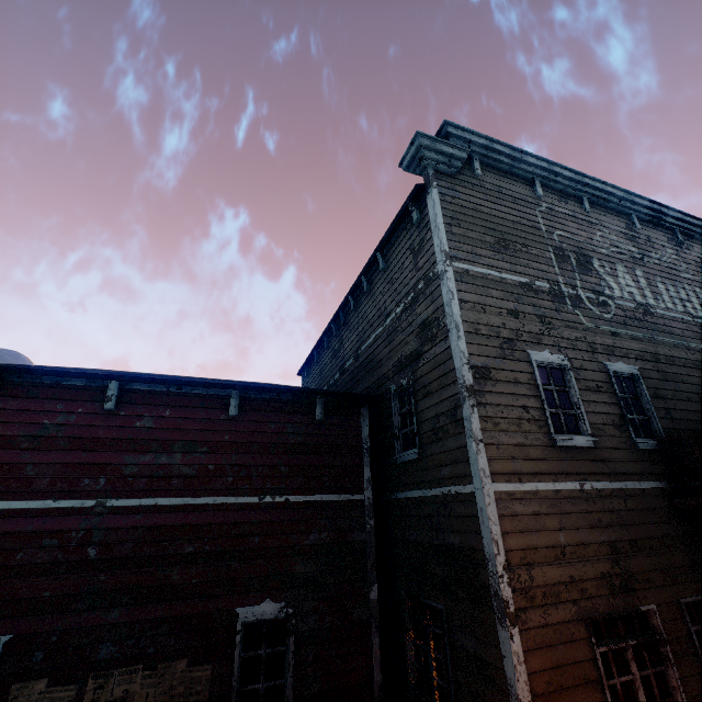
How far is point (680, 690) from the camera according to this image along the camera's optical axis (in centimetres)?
480

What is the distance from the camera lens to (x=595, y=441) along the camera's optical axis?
6.18 metres

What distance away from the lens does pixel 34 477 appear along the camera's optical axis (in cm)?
562

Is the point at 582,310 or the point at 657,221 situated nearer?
the point at 582,310

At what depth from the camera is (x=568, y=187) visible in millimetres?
9438

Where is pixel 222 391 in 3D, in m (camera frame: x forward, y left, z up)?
(7.13, 2.62, -0.81)

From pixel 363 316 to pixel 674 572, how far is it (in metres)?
8.19

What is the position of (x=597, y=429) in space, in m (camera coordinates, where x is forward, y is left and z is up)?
(6.32, -4.43, -1.41)

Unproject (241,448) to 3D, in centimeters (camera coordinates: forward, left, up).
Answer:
(686, 213, -190)

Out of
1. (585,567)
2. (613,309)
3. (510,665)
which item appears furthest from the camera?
(613,309)

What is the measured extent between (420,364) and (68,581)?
6.71 metres

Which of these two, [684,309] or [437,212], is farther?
[684,309]

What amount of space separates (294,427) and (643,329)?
8295 millimetres

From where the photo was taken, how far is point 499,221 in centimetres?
789

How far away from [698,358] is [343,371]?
917cm

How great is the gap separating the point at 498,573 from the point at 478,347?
335 centimetres

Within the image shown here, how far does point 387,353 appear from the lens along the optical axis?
8531 mm

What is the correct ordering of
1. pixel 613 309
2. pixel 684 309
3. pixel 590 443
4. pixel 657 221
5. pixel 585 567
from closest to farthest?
pixel 585 567
pixel 590 443
pixel 613 309
pixel 684 309
pixel 657 221

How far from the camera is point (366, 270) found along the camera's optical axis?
10.1m

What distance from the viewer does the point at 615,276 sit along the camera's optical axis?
8703 mm

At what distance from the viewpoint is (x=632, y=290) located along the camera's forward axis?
8.71m

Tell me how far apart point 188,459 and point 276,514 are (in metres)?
1.95

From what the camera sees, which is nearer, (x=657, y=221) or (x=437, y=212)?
(x=437, y=212)
